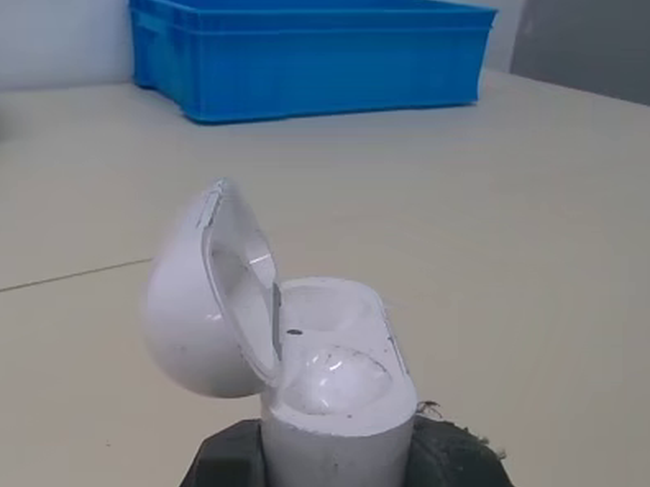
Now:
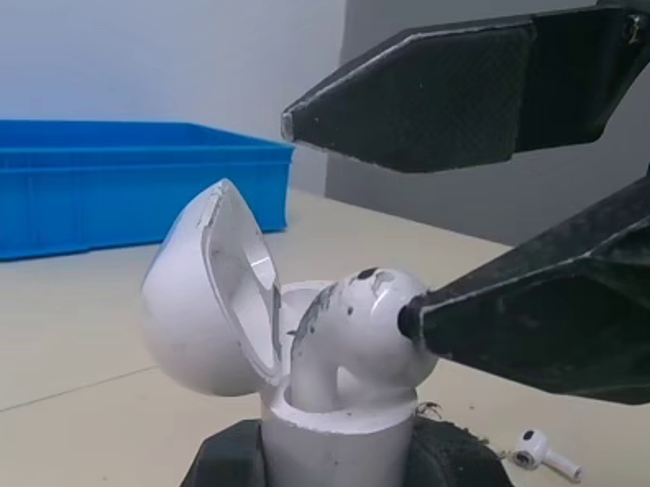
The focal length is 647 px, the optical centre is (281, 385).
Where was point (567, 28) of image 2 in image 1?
out of view
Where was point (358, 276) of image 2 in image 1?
moved
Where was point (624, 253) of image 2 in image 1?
moved
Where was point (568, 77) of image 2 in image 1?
out of view
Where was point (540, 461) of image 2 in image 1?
out of view
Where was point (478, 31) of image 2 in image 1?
out of view
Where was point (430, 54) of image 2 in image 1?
out of view
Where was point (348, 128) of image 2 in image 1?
out of view
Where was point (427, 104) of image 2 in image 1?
out of view
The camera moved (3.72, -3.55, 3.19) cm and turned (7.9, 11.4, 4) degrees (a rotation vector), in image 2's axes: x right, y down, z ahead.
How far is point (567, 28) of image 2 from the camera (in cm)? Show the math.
In image 1: out of view, so can't triangulate
Depth ≈ 11.6 cm
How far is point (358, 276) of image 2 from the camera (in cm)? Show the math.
In image 1: it moved, so can't triangulate
Depth ≈ 7.8 cm
